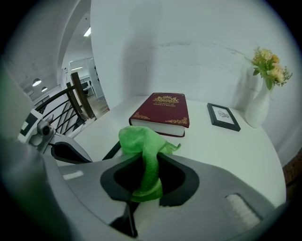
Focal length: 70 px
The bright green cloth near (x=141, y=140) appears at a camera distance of 11 cm.
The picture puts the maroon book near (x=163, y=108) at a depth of 21 cm.
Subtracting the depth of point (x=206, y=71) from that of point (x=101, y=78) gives 29 cm.
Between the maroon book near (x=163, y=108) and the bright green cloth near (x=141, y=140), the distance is 13 cm.
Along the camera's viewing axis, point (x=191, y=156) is 13 cm out.
